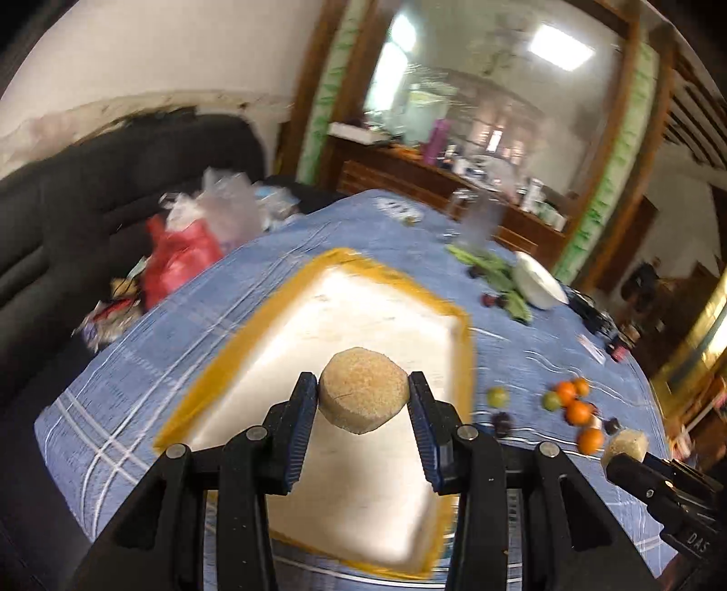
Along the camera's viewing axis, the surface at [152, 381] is 0.167m out.
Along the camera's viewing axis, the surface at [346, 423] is 0.108m out.
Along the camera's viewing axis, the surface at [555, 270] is 1.236m out.
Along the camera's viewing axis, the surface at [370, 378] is 0.110m out.
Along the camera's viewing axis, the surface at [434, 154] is 1.072m out.
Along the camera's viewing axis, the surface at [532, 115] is 0.904m out.
